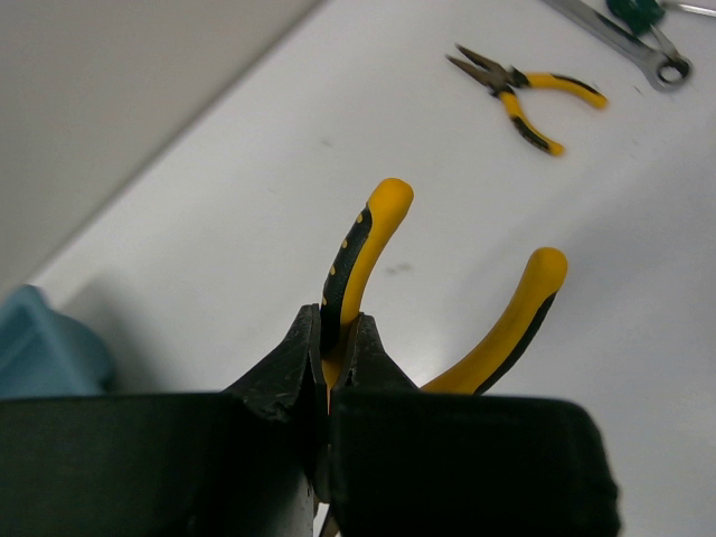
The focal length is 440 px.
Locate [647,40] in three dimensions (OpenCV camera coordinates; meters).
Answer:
(0.277, -0.222, 0.417)

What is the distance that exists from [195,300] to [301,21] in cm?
35.8

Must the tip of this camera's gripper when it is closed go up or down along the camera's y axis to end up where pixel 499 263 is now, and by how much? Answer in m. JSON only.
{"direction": "up", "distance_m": 0.025}

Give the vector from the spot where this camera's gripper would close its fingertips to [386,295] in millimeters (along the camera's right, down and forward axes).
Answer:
(35, 7, 301)

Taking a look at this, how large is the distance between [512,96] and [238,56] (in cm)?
31.6

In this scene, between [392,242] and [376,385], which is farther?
[392,242]

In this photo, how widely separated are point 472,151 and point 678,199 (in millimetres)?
190

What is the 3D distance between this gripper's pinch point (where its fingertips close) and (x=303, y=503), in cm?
7.9

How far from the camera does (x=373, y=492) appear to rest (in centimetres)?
3.0

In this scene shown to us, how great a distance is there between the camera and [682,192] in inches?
15.37

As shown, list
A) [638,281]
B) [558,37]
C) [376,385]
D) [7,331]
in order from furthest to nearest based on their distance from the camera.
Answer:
[7,331] → [558,37] → [638,281] → [376,385]

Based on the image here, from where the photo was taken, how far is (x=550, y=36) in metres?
0.445

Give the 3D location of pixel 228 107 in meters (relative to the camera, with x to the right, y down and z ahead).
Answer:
(-0.160, -0.204, 0.541)

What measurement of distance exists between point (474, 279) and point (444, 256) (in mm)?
37

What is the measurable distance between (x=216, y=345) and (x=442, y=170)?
313mm

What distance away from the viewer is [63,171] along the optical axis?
19.30 inches

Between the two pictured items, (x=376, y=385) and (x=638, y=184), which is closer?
(x=376, y=385)

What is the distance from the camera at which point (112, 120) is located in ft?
1.564

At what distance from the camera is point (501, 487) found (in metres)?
0.030

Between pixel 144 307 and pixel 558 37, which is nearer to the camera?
pixel 558 37

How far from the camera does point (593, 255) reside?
1.322ft

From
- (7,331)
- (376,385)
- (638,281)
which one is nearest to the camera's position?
(376,385)

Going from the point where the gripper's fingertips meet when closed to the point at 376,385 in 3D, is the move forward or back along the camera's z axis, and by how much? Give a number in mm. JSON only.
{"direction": "back", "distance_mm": 68}

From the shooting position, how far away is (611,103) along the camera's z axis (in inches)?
16.48

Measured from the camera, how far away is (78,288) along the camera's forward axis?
1.848 ft

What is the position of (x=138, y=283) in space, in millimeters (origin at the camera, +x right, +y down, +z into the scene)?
(-271, 14, 539)

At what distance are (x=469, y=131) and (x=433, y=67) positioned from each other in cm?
8.6
